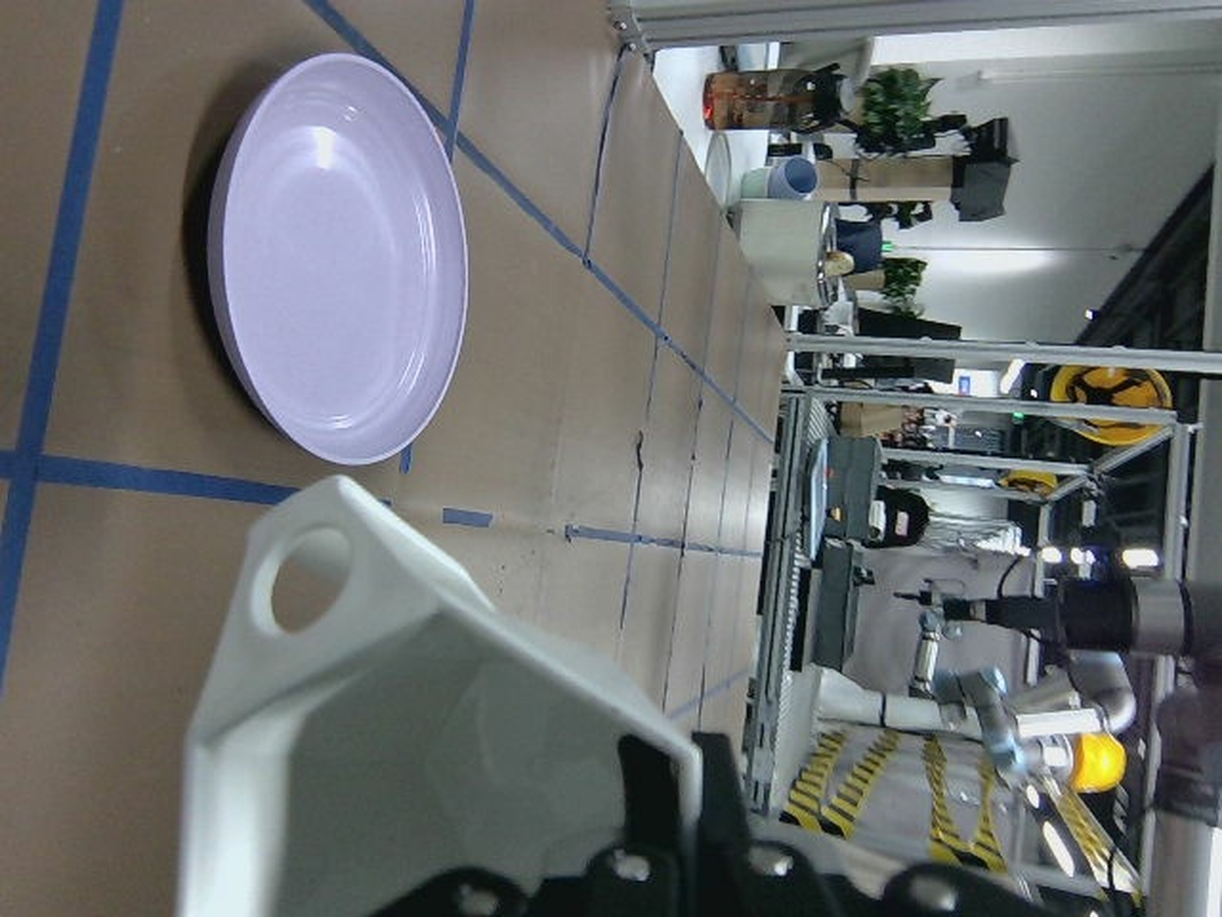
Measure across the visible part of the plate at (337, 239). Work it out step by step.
Real size ≈ 19.0 cm
Opposite edges: (337, 54), (337, 461)
Apparent size = 461 − 54 = 407 px
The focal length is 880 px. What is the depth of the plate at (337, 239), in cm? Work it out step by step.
Depth = focal length × real size / apparent size = 880 × 19.0 / 407 = 41.1 cm
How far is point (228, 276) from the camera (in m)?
0.356
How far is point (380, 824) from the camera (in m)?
0.151
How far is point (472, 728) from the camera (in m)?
0.155
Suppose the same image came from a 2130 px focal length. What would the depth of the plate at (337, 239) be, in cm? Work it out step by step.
Depth = focal length × real size / apparent size = 2130 × 19.0 / 407 = 99.4 cm
